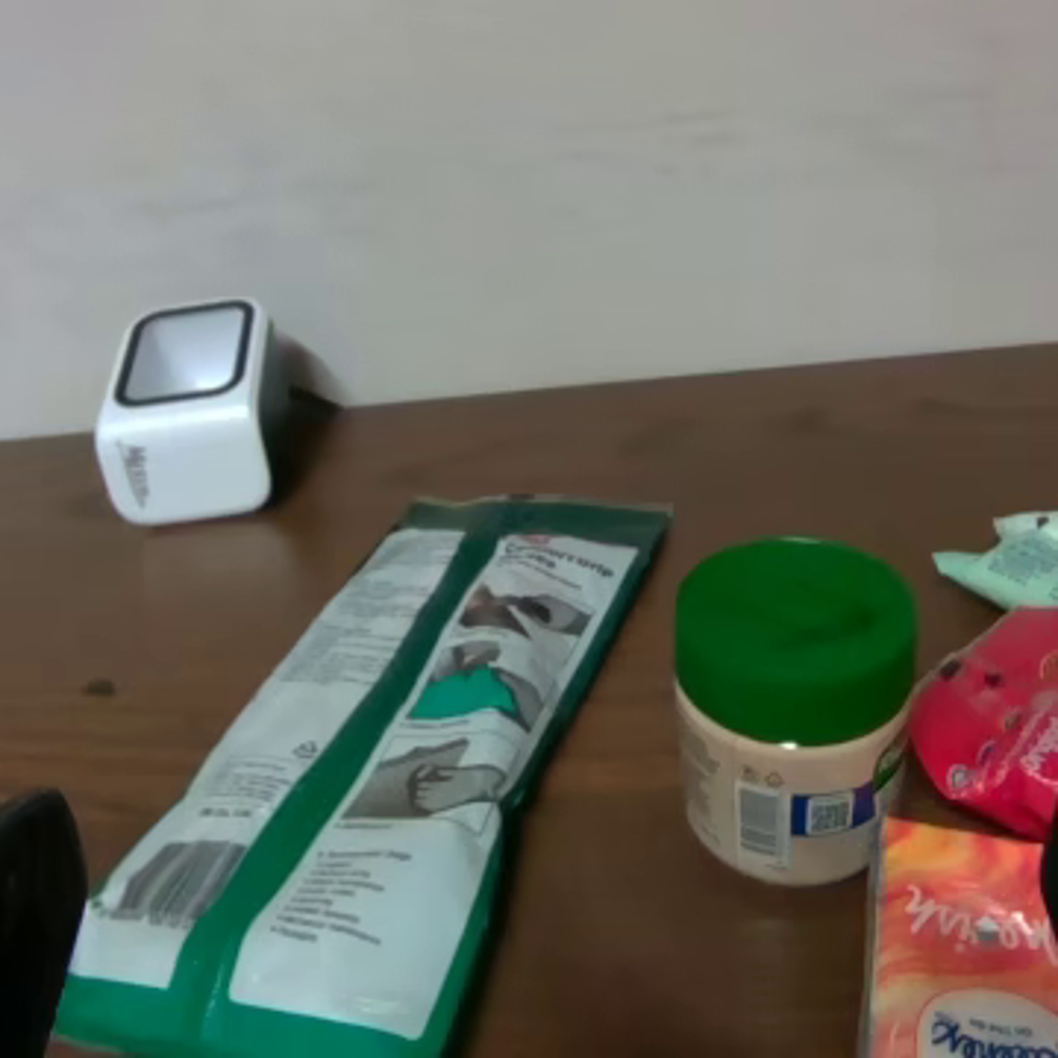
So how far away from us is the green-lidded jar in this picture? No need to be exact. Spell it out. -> Two hundred fifty-six millimetres
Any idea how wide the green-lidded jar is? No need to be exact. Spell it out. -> Fifty-nine millimetres
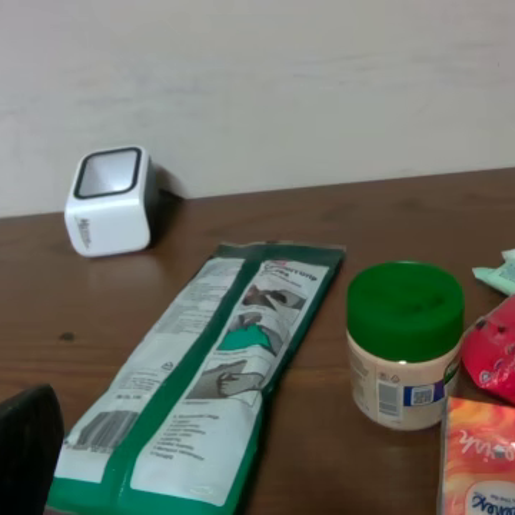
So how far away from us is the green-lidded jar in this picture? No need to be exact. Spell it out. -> Two hundred fifty-five millimetres
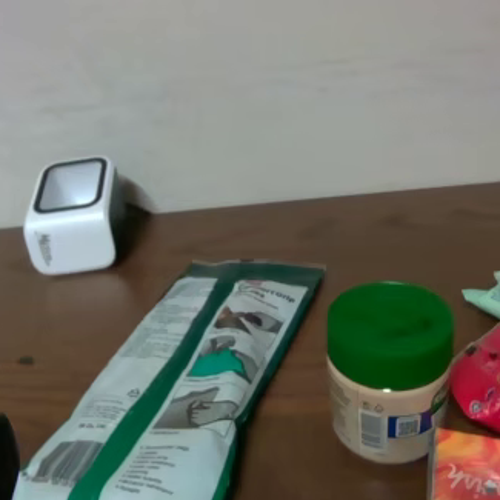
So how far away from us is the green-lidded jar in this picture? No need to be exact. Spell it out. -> Two hundred fifty-seven millimetres
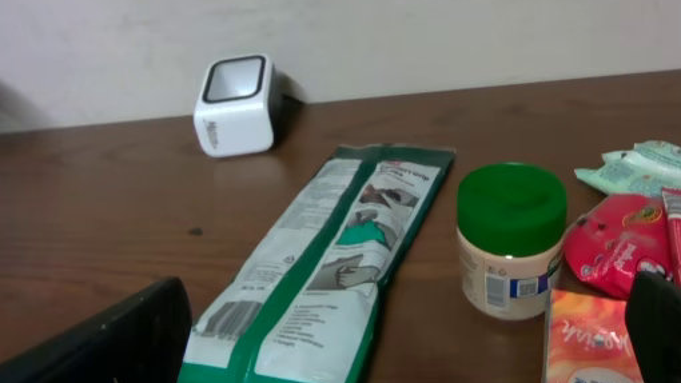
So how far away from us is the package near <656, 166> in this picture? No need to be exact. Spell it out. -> Three hundred fifty-eight millimetres
